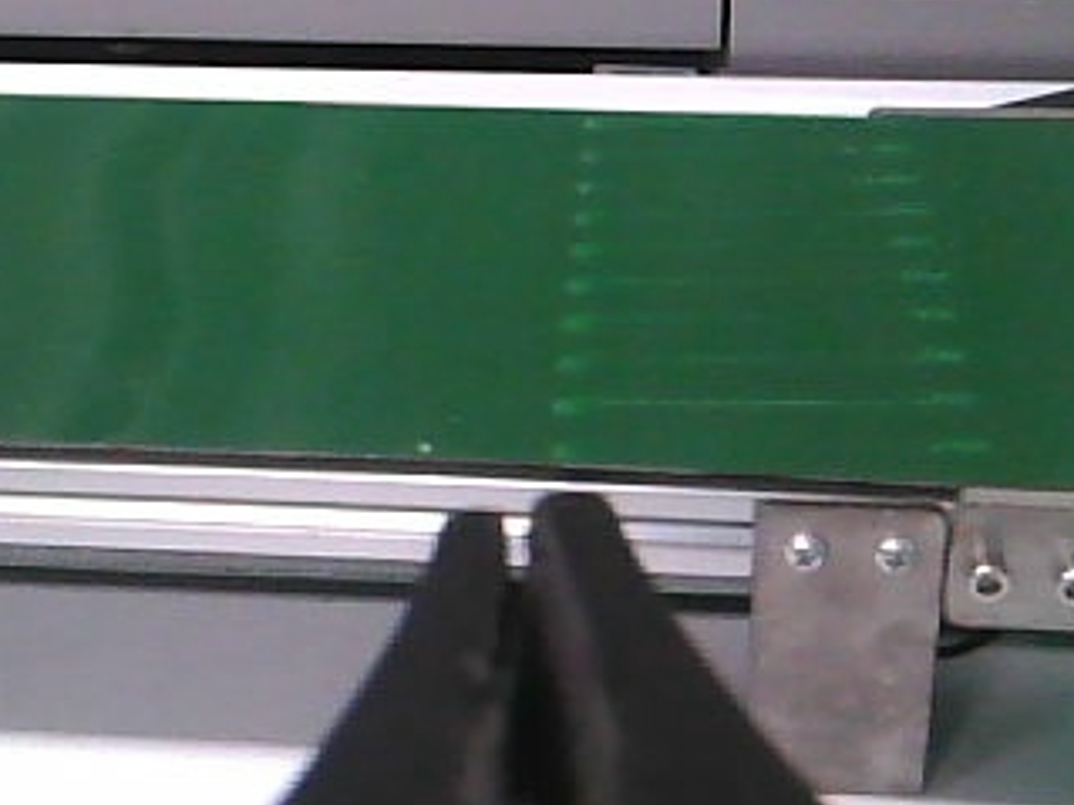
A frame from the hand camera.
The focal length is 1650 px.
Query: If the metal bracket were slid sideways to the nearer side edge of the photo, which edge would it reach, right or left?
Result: Right
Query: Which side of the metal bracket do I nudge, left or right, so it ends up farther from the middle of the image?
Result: Left
